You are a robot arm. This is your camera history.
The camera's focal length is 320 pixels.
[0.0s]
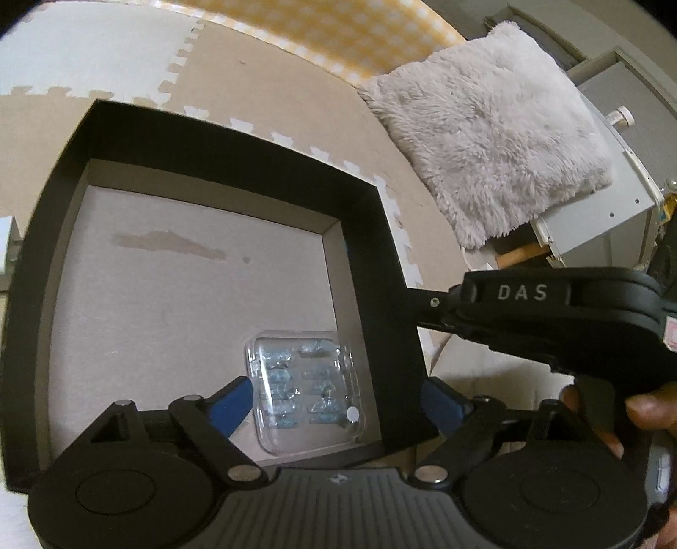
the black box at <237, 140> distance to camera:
157 millimetres.
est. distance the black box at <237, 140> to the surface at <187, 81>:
186 millimetres.
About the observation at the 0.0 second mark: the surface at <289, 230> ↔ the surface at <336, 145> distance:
181 millimetres.
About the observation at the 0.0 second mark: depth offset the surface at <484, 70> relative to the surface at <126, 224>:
201 millimetres.
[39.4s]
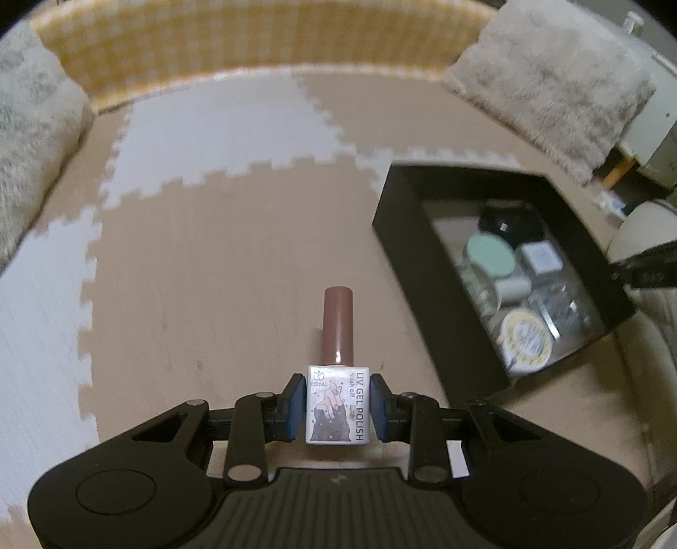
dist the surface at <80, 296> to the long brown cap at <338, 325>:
218 millimetres.
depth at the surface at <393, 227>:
232 millimetres.
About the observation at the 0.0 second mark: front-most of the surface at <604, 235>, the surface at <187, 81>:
The surface at <187, 81>.
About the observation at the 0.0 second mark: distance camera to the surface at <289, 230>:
236 millimetres.
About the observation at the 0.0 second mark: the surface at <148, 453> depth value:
60 millimetres.
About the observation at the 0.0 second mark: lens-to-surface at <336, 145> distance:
347 millimetres.
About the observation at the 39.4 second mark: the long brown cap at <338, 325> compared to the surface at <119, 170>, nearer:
The long brown cap at <338, 325>.
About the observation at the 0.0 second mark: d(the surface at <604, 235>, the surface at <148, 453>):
643 millimetres.
